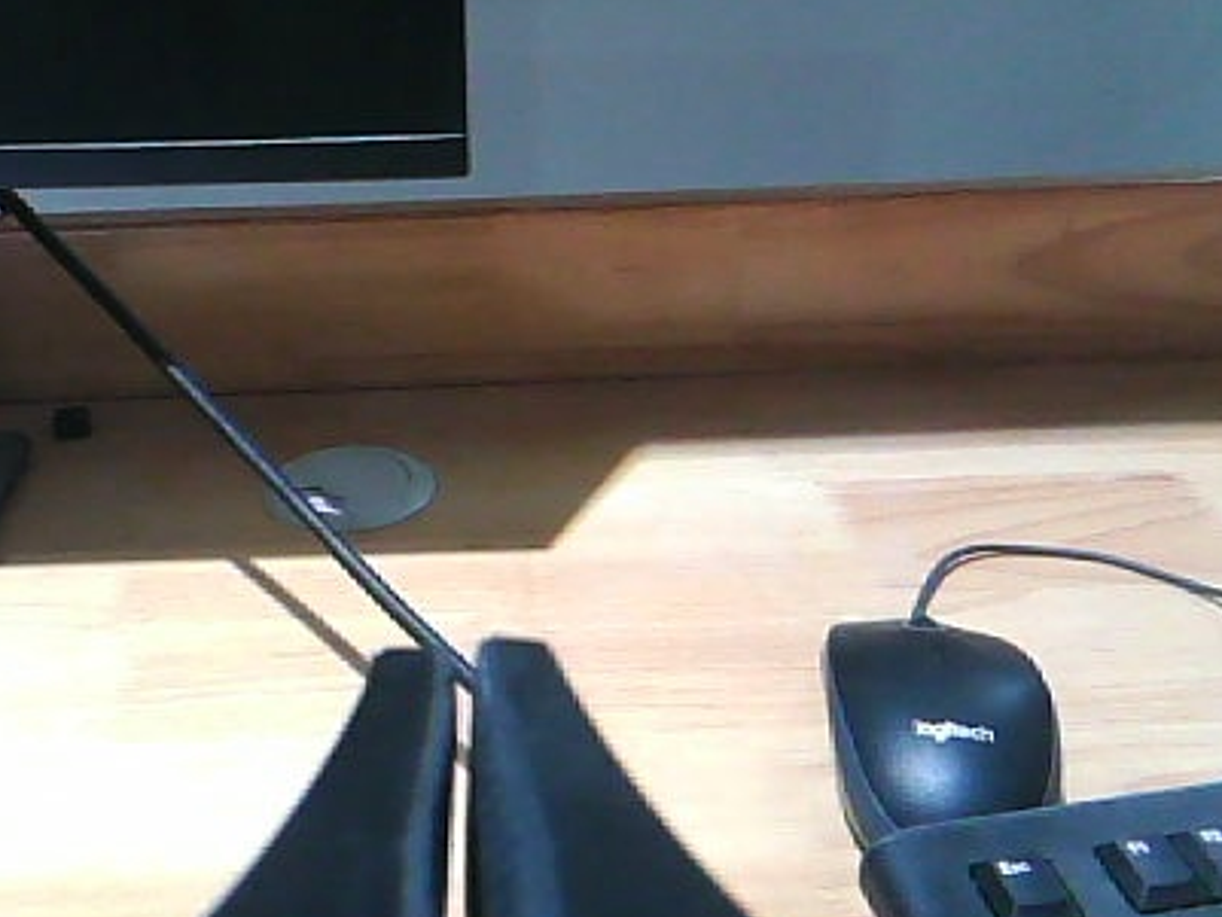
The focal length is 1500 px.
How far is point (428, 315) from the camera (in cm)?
65.2
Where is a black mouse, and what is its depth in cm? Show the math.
Position in the image: (940, 708)
Opposite edges: (832, 738), (1052, 706)
Apparent span = sqrt((1052 - 832)^2 + (738 - 706)^2) = 222 px
True span ≈ 5.8 cm
Depth = focal length * true span / apparent span = 1500 * 5.8 / 222 = 39.2 cm
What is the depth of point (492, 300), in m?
0.65
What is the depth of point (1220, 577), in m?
0.52
